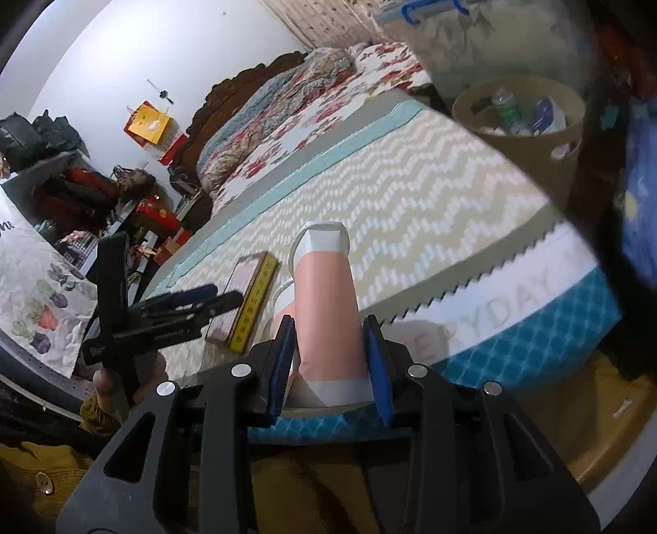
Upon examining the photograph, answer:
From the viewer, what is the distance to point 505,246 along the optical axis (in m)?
0.148

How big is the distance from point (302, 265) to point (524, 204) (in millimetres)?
172

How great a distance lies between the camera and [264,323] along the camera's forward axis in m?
0.257

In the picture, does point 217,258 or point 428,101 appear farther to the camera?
point 428,101

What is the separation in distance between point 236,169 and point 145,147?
4.519 feet

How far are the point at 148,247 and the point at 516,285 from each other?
222.9 centimetres

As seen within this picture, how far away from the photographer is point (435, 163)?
241 mm

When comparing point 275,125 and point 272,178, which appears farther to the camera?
point 275,125

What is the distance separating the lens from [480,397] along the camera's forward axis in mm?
61

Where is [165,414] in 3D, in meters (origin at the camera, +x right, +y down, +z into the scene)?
(-0.045, 0.042, 0.051)

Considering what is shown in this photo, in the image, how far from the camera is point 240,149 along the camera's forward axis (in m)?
1.373

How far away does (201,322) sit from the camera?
189 millimetres

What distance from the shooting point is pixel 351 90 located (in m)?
0.946

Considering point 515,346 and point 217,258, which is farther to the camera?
point 217,258

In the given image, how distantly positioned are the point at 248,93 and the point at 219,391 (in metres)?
2.522

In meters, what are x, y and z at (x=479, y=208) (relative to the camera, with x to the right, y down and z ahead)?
(0.124, -0.046, 0.178)

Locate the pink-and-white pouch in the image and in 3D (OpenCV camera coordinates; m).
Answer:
(326,312), at (-0.001, 0.020, 0.105)

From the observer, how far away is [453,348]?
13.8 centimetres
